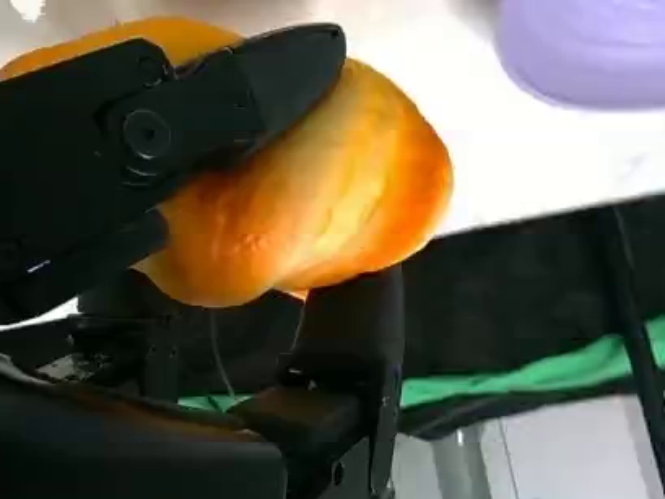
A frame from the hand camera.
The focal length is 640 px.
how far away is the spot at <652, 72> from the camera in this shot
I need it in m. No need to be exact. Format: JSON
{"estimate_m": 0.25}
What's the range from the camera to the spot at <538, 338>? I need it in m. No need to be exact. Format: JSON
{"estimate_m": 0.71}
camera to the spot at <428, 356> distance pls
I need it in m. No need to be exact. Format: JSON
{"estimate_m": 0.71}
Depth-wise, the spot at <630, 286> or the spot at <647, 64>: which comes first? Format: JSON
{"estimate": "spot at <647, 64>"}
What distance is the spot at <540, 472> from the camera at? I need it in m. No need to be exact. Format: JSON
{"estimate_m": 2.09}
I'd like the distance from the camera to the spot at <626, 21>. I need it in m. No need to be exact. Format: JSON
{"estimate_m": 0.24}
How far off is the spot at <538, 338> from the spot at <540, 472>? I need it in m. No need to be exact. Format: JSON
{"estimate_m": 1.58}
Taking depth into account, what's the distance between the spot at <428, 356> and the spot at <626, 21>? I need it in m. No need to be exact. Format: JSON
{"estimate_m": 0.51}
